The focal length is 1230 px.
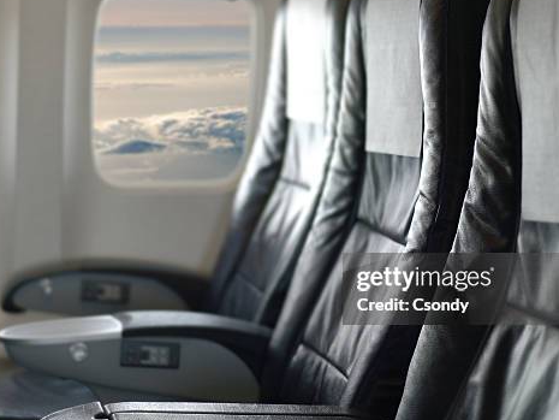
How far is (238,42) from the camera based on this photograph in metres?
3.70

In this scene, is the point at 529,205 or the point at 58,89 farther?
the point at 58,89

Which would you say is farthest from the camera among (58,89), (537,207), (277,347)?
(58,89)

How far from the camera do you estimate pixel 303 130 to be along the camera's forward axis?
126 inches

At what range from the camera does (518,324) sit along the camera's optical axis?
1.94 m

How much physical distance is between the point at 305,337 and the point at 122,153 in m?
1.18

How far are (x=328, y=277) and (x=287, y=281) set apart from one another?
280 mm

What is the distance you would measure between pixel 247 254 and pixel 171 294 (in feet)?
1.24

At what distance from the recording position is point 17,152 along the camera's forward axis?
11.6 ft

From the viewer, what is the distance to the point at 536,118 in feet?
6.08

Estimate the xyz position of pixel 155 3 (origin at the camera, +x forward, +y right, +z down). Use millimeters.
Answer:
(3631, -365, -610)

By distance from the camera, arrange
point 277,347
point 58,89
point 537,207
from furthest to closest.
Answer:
point 58,89 → point 277,347 → point 537,207

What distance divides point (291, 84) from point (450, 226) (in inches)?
43.1

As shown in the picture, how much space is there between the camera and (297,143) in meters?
3.23

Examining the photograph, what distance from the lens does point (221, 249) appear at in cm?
352

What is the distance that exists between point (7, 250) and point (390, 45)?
5.29ft

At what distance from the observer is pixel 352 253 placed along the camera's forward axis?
105 inches

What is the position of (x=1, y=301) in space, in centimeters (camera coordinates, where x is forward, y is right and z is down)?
(362, -82, 27)

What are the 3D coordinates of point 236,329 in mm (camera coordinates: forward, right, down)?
(2953, -104, 286)

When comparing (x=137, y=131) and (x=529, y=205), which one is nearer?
(x=529, y=205)

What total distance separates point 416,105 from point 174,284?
58.9 inches

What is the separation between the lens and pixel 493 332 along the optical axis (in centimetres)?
200

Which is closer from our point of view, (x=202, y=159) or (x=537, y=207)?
(x=537, y=207)
